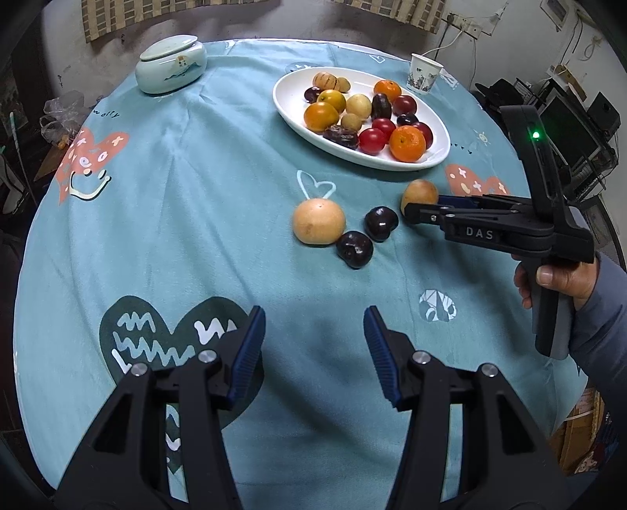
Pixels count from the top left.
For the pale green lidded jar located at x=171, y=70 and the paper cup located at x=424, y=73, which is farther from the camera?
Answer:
The paper cup.
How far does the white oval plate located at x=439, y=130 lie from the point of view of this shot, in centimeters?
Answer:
Approximately 29.4 centimeters.
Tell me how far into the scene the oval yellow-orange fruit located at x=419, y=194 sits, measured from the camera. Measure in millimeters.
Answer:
Approximately 213 millimeters.
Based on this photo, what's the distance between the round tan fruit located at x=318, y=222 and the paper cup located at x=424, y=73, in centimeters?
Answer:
Approximately 43.8 centimeters.
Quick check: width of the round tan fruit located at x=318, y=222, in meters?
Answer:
Approximately 0.045 meters.
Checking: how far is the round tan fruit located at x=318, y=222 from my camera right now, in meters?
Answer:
Approximately 0.190 meters.
